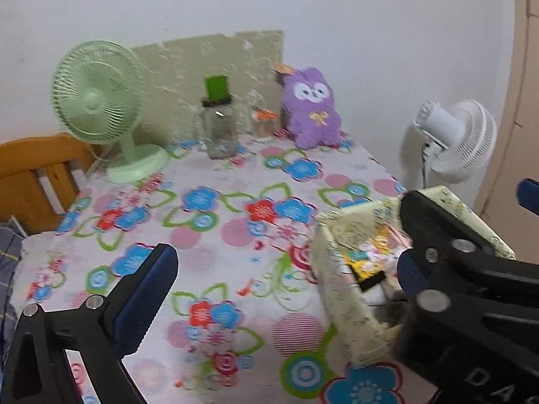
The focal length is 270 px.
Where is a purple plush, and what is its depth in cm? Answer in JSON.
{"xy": [308, 95], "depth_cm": 63.9}
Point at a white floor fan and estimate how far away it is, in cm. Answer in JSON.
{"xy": [461, 132], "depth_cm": 69.7}
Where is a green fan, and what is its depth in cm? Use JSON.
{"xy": [97, 91], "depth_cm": 38.4}
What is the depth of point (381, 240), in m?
0.273
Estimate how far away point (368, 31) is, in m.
0.682
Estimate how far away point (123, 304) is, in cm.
6.7
